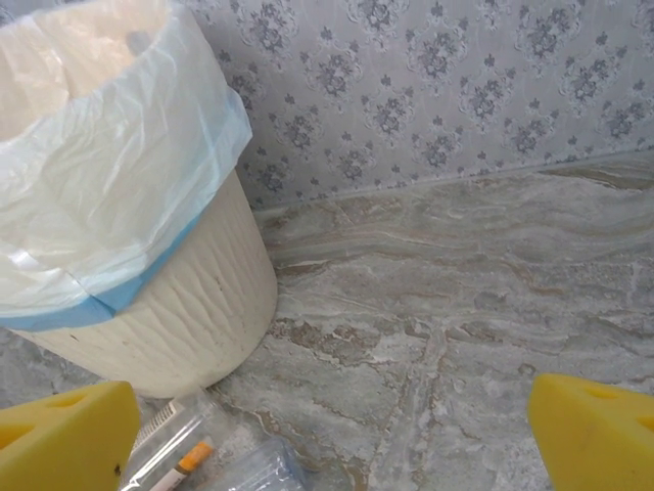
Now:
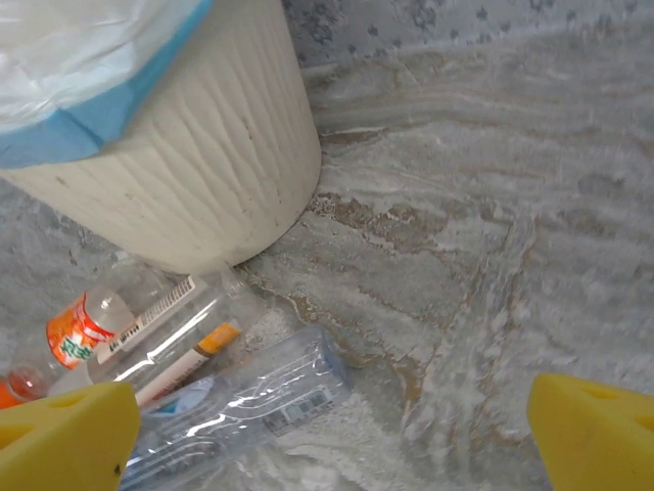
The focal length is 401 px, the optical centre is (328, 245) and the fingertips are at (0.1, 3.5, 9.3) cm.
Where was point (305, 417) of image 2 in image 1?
out of view
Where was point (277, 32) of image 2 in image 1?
[240, 213]
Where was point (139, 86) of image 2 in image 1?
[146, 275]
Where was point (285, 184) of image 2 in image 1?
[248, 317]
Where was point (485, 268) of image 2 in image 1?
[411, 375]
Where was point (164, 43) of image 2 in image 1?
[165, 249]
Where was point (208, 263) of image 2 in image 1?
[185, 387]
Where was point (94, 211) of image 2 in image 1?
[94, 355]
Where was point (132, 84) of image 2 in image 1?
[142, 275]
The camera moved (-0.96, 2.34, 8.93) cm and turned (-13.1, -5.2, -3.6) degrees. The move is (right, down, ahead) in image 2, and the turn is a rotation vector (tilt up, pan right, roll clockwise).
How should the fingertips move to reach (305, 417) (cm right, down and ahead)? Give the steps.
Same point in image 1: out of view, so can't triangulate
Estimated depth ≈ 24.2 cm
Right of the camera = (x - centre x) * depth / focal length = (305 - 328) * 24.2 / 401 = -1.4 cm
Down from the camera = (y - centre y) * depth / focal length = (417 - 245) * 24.2 / 401 = 10.4 cm
Offset = (right, down, depth) - fingertips = (-1.4, 10.4, 24.2) - (0.1, 3.5, 9.3) = (-1.5, 6.9, 14.9) cm
Between the fingers? no
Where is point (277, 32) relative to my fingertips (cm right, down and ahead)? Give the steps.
Same point in image 1: (240, 213)
Lens distortion: small
Corrected for the turn = (240, 213) rotated by (13.1, 5.2, 3.6) degrees = (280, 114)
Disparity in y = 114 - 32 = 82 px
Pixels from centre = 114 - 245 = -131 px
Depth = (focal length * move down - pixels from centre * move ahead) / disparity = (401 * 2.34 - (-131) * 8.93) / 82 = (938.34 - (-1169.83)) / 82 = 2108.17 / 82 = 25.7 cm
Right of the camera ≈ -3.3 cm
Down from the camera ≈ -13.8 cm
Offset = (right, down, depth) - fingertips = (-3.3, -13.8, 25.7) - (0.1, 3.5, 9.3) = (-3.4, -17.3, 16.4) cm
Between the fingers? no
